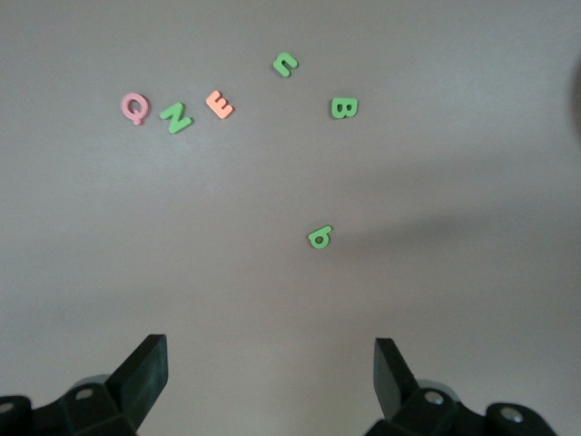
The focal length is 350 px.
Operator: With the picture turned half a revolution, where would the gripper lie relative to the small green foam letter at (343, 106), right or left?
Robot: right
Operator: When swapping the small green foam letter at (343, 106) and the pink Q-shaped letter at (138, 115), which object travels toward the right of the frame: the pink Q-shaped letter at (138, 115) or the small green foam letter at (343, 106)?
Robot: the pink Q-shaped letter
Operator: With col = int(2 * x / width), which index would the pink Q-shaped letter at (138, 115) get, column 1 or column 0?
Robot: column 0
